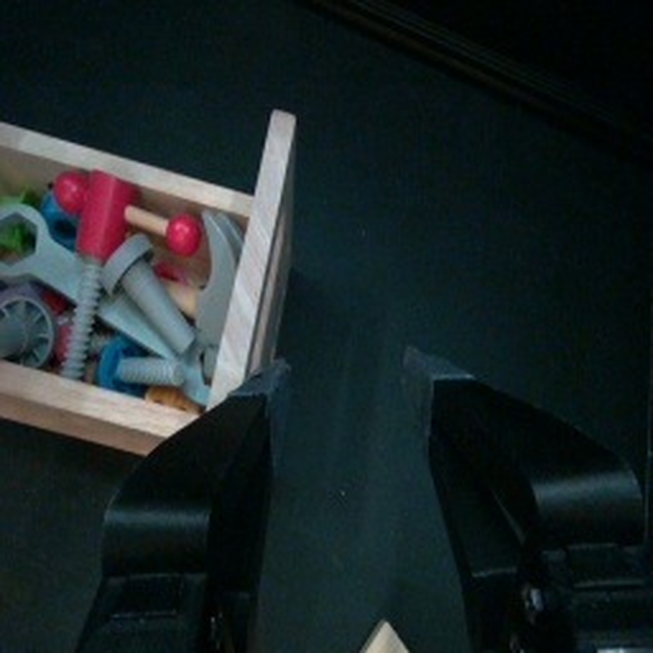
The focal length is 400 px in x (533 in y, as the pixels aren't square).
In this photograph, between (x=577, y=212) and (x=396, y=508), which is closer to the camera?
(x=396, y=508)

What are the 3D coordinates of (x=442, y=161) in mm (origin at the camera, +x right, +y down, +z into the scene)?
(108, -115, 378)

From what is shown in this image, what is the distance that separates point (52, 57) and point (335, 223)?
0.945 feet

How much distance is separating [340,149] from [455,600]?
290 millimetres

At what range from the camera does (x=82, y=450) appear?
27.3cm

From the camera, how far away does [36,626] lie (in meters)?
0.241

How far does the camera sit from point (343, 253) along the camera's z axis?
1.109 feet

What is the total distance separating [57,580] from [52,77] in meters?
0.319

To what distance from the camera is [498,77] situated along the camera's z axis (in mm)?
413

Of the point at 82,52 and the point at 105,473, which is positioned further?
the point at 82,52

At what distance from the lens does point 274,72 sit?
38.9 centimetres

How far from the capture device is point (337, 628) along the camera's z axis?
0.258m

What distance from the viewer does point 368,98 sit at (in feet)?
1.287

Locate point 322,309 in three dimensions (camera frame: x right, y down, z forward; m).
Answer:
(-0.005, -0.009, 0.321)

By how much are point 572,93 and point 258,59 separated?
0.321 metres

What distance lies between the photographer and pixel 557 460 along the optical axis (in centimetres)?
7.9

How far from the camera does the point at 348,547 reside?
0.273m

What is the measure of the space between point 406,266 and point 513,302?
9.5cm

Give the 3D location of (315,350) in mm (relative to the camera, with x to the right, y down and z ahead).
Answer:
(-10, 15, 310)

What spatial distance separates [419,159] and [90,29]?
0.329 m

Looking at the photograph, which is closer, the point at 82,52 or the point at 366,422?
the point at 366,422
